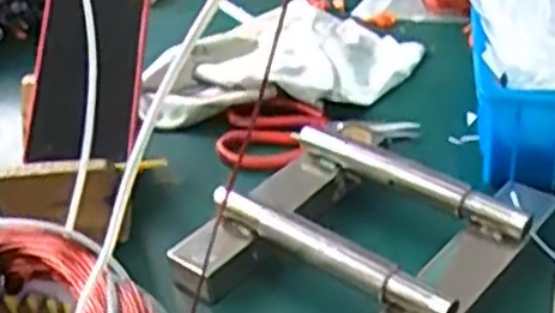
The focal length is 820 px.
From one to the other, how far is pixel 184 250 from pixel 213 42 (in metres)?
0.298

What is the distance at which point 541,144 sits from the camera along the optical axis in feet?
1.860

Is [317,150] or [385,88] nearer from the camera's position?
[317,150]

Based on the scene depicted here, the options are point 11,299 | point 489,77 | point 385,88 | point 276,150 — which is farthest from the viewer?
point 385,88

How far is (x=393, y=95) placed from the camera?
2.343 feet

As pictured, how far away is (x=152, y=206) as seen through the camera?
23.79 inches

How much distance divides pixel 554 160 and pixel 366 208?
136mm

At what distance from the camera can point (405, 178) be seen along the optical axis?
549mm

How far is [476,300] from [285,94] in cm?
26.8

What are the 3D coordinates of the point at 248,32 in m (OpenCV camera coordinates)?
(-0.028, -0.122, 0.817)

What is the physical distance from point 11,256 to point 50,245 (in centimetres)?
1.8

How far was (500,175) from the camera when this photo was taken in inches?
23.26

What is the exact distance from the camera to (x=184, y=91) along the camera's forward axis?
0.710 m

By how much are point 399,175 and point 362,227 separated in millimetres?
59

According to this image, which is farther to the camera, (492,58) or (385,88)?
(385,88)

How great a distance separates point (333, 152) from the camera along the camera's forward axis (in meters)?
0.589

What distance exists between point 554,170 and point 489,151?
46 mm

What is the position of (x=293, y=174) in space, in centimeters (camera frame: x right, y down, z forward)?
(1.1, 1.3, 59.3)

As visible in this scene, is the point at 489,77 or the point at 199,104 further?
the point at 199,104

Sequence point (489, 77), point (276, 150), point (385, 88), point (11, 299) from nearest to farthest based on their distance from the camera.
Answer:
point (11, 299) < point (489, 77) < point (276, 150) < point (385, 88)

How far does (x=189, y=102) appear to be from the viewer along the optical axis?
69.0 centimetres

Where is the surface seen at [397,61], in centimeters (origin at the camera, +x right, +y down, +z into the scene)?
(11.0, -8.7, 75.3)

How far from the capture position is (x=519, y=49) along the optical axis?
1.965ft
